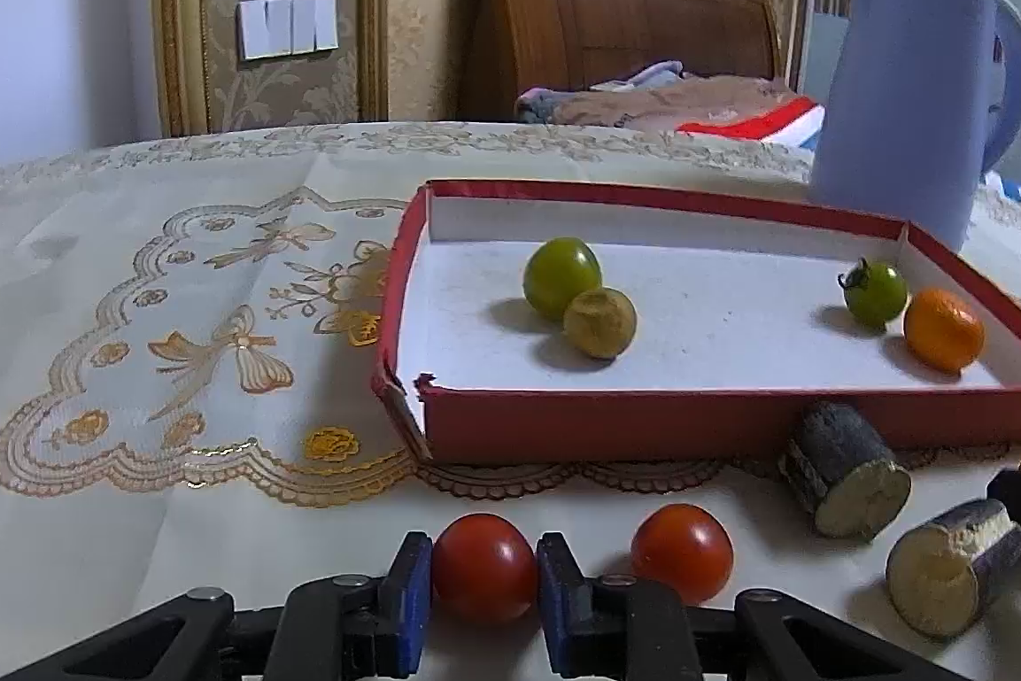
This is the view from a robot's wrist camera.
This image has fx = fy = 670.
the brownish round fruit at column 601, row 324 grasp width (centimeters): 2.8
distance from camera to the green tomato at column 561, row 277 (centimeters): 27.0
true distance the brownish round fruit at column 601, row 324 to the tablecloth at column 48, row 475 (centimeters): 20.9
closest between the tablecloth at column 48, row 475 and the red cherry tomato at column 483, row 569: red cherry tomato
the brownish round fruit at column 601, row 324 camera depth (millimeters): 250
